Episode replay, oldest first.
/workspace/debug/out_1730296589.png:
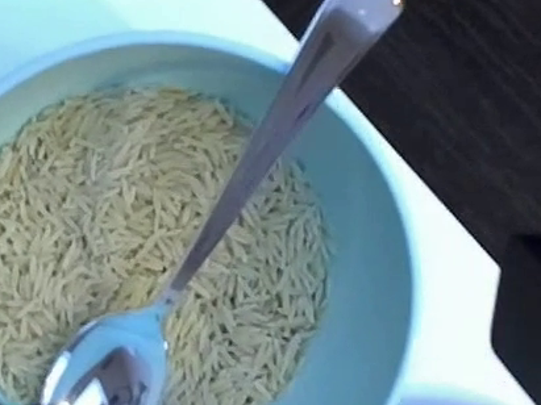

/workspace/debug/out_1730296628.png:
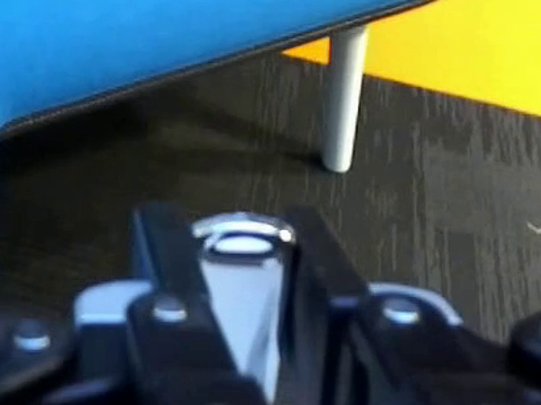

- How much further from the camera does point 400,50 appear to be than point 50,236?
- 41.8 cm.
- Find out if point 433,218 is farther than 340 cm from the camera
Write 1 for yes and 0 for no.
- 0
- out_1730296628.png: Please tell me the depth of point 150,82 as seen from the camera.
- 90.9 cm.
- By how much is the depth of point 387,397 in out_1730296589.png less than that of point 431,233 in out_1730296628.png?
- 109.0 cm.
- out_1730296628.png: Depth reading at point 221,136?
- 137.7 cm.
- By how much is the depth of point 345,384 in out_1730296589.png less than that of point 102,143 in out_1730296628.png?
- 100.6 cm.
